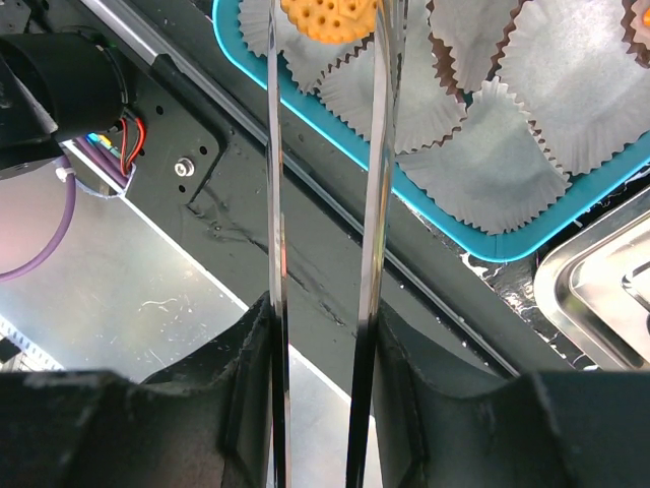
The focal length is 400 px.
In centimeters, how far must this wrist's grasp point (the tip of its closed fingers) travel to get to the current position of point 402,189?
7.7

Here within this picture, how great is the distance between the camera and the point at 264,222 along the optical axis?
29.3cm

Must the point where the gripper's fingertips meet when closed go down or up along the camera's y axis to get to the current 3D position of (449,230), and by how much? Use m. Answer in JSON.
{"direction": "up", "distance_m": 0.028}

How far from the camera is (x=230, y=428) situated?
63 millimetres

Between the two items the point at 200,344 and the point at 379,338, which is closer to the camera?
the point at 379,338

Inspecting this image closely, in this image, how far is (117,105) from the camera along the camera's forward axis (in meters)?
0.27

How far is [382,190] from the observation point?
0.12 meters

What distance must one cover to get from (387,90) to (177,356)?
0.38m

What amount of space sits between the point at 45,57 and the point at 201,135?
0.306 feet

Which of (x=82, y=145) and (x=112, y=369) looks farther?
(x=112, y=369)

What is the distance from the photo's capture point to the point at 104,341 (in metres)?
0.46

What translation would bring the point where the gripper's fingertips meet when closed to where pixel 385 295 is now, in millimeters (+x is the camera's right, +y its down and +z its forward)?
(42, 14, 136)

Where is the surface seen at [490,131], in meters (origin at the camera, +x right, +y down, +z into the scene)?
(0.080, -0.058, 0.198)

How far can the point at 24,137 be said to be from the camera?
194 mm

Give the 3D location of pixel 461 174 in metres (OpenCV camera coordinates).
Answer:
(0.071, -0.039, 0.212)

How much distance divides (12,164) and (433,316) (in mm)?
263

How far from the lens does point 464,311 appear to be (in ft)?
0.92

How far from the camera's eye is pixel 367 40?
0.608 ft

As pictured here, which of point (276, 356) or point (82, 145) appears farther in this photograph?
point (82, 145)

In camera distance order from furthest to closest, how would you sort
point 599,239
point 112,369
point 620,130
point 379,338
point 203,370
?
point 112,369 > point 599,239 > point 620,130 > point 379,338 > point 203,370

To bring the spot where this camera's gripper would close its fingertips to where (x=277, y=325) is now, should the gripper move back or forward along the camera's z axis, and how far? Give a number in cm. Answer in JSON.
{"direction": "back", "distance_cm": 3.6}

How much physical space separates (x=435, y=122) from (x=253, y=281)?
0.19 metres

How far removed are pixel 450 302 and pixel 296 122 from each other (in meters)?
0.16

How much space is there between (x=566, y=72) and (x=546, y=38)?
0.02 m

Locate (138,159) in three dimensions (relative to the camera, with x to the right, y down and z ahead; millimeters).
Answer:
(-145, -68, 300)

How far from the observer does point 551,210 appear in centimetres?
18.7

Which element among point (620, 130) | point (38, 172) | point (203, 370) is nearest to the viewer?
point (203, 370)
